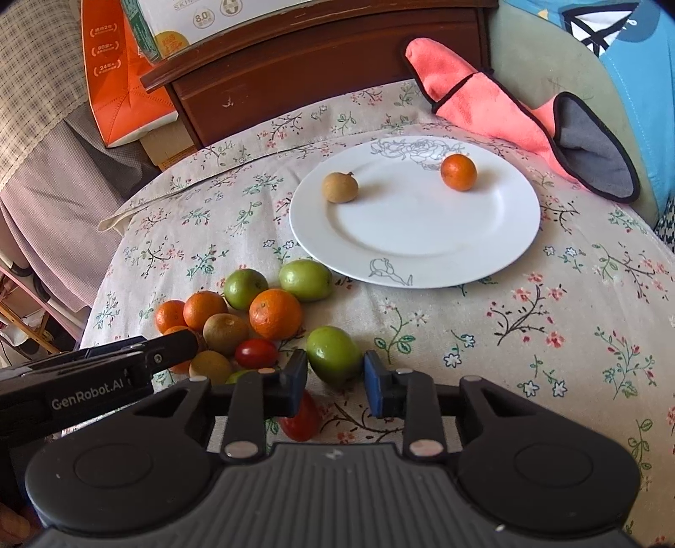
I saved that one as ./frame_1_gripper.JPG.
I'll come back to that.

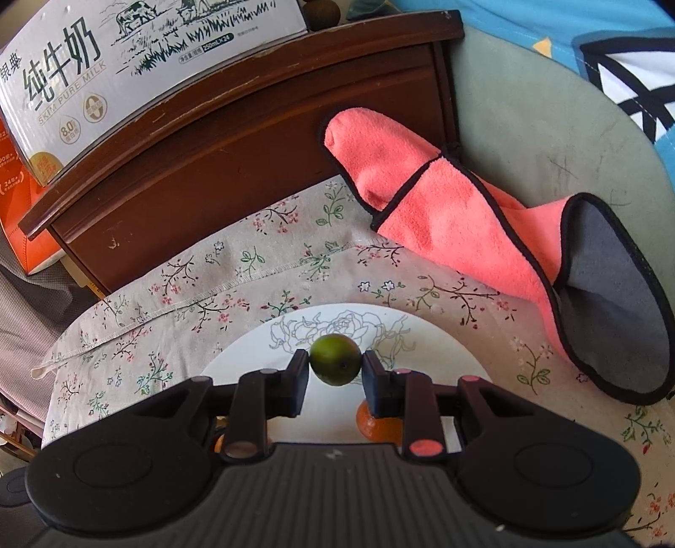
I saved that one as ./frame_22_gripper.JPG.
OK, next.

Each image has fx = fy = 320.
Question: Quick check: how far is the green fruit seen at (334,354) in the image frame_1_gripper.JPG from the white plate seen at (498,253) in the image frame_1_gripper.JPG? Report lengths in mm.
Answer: From the green fruit seen at (334,354) in the image frame_1_gripper.JPG to the white plate seen at (498,253) in the image frame_1_gripper.JPG it is 123 millimetres.

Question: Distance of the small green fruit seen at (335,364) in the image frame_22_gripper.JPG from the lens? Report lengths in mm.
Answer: From where the picture was taken, the small green fruit seen at (335,364) in the image frame_22_gripper.JPG is about 133 millimetres away.

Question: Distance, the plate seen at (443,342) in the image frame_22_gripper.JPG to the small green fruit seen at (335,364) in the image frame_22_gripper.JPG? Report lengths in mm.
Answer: The straight-line distance between the plate seen at (443,342) in the image frame_22_gripper.JPG and the small green fruit seen at (335,364) in the image frame_22_gripper.JPG is 79 millimetres.

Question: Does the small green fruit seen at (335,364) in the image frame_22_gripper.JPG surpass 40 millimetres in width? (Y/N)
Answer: N

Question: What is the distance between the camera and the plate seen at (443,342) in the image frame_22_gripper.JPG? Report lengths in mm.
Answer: The plate seen at (443,342) in the image frame_22_gripper.JPG has a depth from the camera of 178 millimetres.

